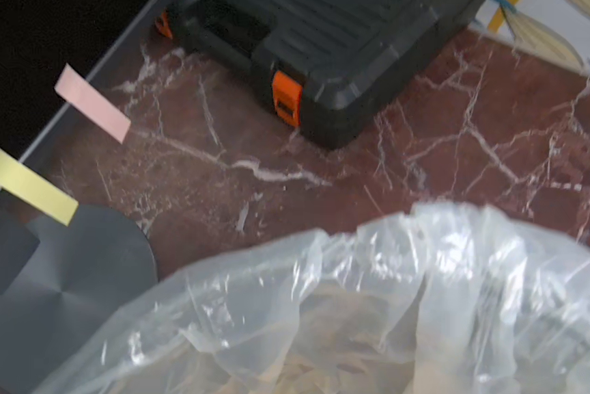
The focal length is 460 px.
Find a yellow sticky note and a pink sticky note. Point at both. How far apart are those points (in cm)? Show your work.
Yellow sticky note: at (5, 171), depth ~ 31.2 cm
Pink sticky note: at (78, 92), depth ~ 34.2 cm
Gap in the image plane ~ 7.2 cm
Depth gap = 34.2 - 31.2 = 3.0 cm
Distance = sqrt(gap in the image plane**2 + depth gap**2) = sqrt(7.2**2 + 3.0**2) = 7.8 cm
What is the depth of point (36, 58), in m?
0.30
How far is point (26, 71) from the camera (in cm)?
29.7
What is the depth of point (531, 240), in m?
0.15
